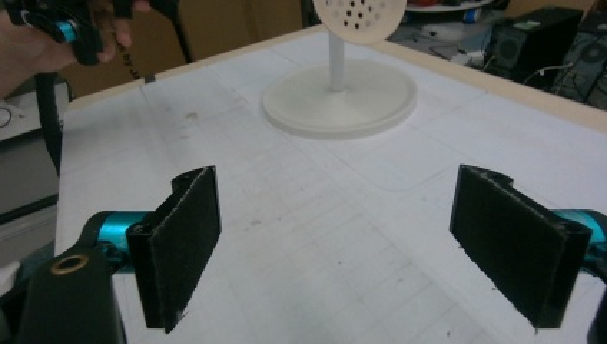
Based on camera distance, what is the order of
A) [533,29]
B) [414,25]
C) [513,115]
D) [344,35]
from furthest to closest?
[414,25], [533,29], [513,115], [344,35]

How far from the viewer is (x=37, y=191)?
4.579ft

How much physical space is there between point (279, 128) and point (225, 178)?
0.099m

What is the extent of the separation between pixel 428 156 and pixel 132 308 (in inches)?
11.41

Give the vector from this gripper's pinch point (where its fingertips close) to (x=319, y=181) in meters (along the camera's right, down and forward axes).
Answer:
(0.008, 0.003, 0.193)

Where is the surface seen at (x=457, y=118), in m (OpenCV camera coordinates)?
(0.180, -0.062, 0.361)

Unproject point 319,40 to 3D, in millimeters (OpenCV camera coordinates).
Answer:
(34, -261, 622)

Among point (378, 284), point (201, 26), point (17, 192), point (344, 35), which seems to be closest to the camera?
point (378, 284)

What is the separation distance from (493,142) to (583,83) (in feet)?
4.871

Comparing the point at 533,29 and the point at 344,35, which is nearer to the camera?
the point at 344,35

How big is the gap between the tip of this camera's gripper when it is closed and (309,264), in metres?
0.138

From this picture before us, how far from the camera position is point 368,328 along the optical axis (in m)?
0.194

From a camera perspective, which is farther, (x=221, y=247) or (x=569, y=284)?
(x=221, y=247)

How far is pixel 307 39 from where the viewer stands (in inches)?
25.04

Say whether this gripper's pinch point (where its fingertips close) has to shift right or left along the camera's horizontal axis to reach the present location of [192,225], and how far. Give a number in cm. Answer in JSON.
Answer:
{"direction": "left", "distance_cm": 3.7}

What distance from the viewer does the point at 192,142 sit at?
0.385 m

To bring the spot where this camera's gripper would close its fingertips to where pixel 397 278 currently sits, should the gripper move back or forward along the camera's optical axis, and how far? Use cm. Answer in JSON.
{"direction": "forward", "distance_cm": 10.6}

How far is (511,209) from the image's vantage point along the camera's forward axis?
0.244 ft

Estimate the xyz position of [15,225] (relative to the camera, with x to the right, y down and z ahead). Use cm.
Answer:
(-114.1, 21.5, 122.5)

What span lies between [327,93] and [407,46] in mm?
2052

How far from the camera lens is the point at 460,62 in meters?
1.568

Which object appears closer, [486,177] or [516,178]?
[486,177]

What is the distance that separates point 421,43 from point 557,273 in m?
2.442

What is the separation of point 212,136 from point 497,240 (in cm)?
35.6

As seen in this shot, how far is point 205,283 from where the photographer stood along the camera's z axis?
0.233 metres

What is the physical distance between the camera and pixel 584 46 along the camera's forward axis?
1273mm

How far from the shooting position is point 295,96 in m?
0.425
